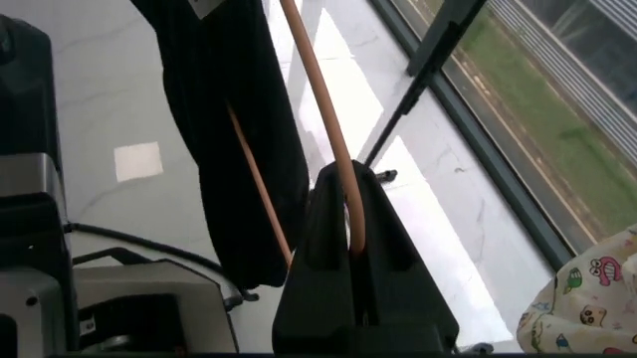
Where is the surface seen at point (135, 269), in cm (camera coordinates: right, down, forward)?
(-44.4, 22.7, 77.8)

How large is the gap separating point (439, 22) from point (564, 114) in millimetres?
668

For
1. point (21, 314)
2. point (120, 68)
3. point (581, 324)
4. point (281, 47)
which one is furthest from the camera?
point (281, 47)

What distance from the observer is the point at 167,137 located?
1.169m

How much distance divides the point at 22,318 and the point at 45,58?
283mm

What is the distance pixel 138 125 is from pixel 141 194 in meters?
0.280

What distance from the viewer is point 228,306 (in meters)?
0.805

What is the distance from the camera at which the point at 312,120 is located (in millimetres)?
1415

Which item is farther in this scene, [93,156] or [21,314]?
[93,156]

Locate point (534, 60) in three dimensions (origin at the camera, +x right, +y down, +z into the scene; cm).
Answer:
(85.9, -46.3, 126.4)

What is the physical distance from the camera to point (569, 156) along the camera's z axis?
3.923 ft

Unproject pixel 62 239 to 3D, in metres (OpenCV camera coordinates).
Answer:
(-0.252, 0.061, 0.313)

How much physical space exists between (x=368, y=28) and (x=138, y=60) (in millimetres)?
1263

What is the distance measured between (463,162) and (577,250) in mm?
530

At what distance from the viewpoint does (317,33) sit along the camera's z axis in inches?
68.07

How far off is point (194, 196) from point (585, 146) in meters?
1.391

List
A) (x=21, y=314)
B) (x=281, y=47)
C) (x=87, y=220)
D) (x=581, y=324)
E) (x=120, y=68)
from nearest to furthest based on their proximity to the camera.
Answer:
(x=21, y=314)
(x=581, y=324)
(x=87, y=220)
(x=120, y=68)
(x=281, y=47)

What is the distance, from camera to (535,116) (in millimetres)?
1292

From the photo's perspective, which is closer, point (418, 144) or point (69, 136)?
point (69, 136)

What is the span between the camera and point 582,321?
0.495m

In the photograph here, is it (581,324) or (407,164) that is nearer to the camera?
(581,324)

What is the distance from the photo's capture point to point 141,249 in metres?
0.954

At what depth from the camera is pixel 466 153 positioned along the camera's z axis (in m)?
1.444
